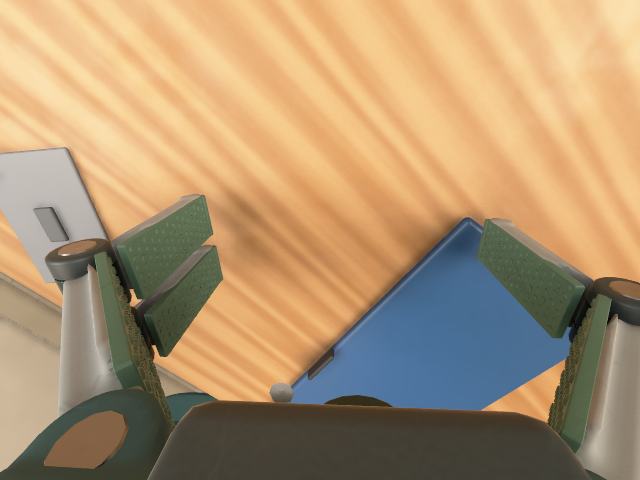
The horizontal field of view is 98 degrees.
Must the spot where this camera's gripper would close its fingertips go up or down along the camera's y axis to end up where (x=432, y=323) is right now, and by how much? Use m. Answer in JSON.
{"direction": "down", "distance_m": 0.064}

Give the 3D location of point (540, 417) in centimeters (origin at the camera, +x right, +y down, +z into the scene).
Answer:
(20.6, 16.6, 26.3)

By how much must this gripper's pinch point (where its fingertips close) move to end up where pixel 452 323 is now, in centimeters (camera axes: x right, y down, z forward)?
(8.5, 6.3, 3.6)

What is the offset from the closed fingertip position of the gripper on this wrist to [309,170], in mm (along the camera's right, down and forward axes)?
(-21, -43, 0)

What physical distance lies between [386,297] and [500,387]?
136 mm

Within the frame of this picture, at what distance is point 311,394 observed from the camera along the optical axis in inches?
10.10

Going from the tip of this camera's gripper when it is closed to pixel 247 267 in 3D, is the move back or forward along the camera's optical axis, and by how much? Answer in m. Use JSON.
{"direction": "forward", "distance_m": 0.035}

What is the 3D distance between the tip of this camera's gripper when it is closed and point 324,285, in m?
0.053

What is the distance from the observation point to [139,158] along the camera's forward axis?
7.05 inches

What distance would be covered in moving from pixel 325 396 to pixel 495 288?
0.563ft

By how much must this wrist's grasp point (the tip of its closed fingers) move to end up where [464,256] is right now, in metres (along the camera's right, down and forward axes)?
(0.081, 0.012, 0.011)

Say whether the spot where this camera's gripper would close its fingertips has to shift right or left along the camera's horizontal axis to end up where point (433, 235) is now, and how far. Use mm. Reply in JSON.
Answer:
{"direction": "right", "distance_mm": 62}

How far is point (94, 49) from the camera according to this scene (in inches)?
6.06

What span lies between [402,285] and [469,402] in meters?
0.142

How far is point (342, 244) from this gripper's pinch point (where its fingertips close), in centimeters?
2.2

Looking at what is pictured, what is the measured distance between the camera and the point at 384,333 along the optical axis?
0.719ft

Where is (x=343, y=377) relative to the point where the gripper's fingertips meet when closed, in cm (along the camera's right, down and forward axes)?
(0.6, 12.0, 6.9)

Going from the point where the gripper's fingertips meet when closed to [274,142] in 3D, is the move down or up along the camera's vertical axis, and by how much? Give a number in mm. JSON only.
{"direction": "up", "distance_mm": 58}

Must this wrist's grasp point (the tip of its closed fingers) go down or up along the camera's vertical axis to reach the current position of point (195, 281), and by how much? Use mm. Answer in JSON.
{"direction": "down", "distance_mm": 24}

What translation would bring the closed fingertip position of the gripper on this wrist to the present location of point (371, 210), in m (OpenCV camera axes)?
(0.019, -0.019, 0.009)
